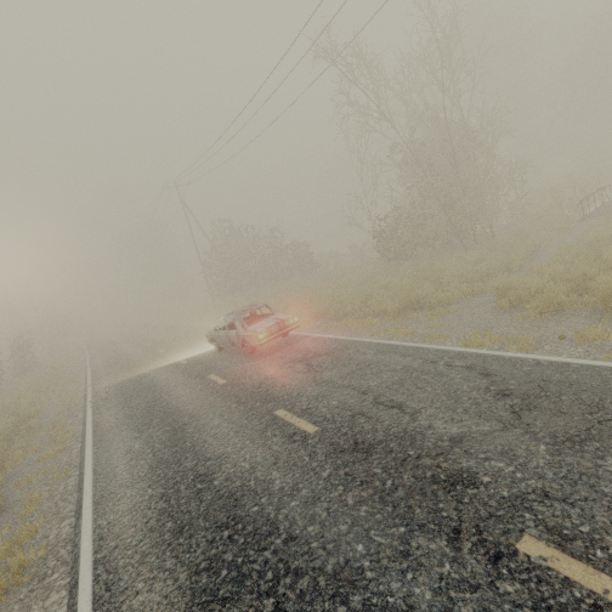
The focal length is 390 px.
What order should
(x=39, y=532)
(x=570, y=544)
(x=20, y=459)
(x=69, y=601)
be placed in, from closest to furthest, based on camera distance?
(x=570, y=544) → (x=69, y=601) → (x=39, y=532) → (x=20, y=459)

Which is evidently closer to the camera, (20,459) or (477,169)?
(20,459)

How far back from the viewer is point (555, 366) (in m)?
6.10

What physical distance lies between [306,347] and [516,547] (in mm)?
8643

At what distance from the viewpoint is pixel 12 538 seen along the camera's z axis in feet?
21.9

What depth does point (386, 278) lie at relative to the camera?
18.1 metres

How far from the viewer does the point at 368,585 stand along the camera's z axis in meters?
3.32

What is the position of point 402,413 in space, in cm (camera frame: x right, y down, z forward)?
(149, 168, 599)

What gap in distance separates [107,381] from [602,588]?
18.1 meters

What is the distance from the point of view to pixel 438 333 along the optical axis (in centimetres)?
920

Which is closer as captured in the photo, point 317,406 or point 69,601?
point 69,601

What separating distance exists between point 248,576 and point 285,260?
31650 mm

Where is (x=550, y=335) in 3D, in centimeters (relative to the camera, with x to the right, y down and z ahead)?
(475, 60, 762)

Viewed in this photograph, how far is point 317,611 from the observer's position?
3.25m

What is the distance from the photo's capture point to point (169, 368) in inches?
591

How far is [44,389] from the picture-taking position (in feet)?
69.2

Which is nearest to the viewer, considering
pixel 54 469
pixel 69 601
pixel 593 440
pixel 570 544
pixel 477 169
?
pixel 570 544

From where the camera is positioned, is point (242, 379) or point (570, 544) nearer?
point (570, 544)

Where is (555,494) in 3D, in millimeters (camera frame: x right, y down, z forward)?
(2349, 1787, 3628)

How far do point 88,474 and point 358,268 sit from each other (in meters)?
20.4

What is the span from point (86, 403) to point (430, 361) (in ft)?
42.7

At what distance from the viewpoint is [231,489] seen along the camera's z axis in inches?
216

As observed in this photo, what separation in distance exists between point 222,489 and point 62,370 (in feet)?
89.2
